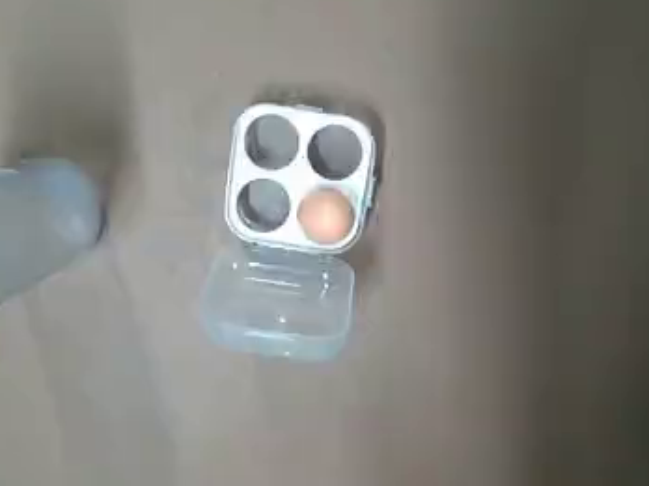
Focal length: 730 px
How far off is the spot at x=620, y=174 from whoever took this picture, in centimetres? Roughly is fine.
approx. 57 centimeters
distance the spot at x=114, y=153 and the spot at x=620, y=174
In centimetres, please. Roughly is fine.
approx. 39 centimeters
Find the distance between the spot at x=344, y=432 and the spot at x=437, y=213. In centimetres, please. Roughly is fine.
approx. 20 centimeters
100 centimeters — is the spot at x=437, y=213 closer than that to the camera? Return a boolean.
true
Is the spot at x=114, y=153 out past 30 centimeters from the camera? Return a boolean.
true
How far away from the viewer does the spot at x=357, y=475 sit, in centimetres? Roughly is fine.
approx. 62 centimeters
